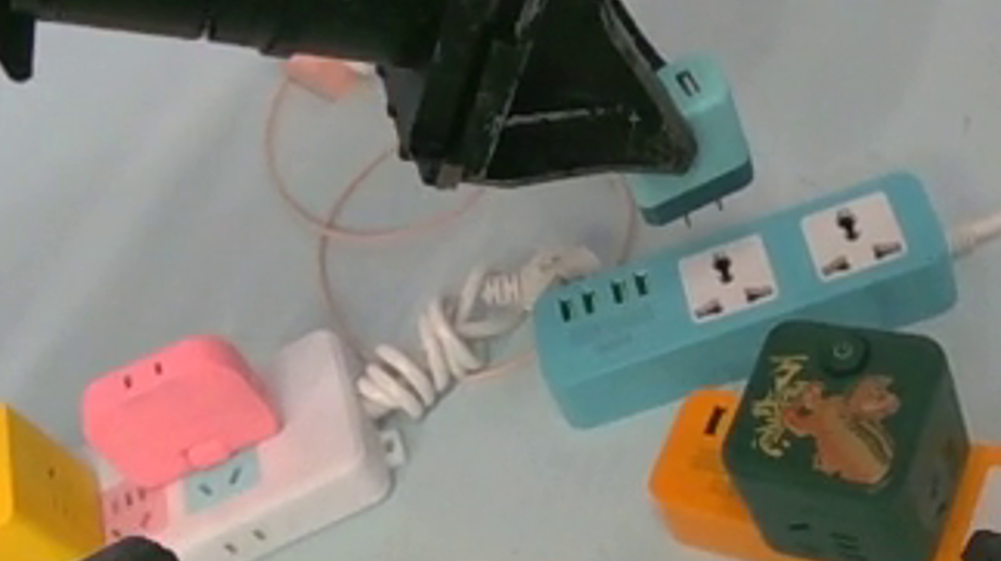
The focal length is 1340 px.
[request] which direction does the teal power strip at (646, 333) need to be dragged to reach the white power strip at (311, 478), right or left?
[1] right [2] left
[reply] 2
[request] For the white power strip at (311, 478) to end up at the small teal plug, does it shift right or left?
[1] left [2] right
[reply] 2
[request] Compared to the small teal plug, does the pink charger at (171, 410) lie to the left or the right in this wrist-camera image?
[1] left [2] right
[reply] 1
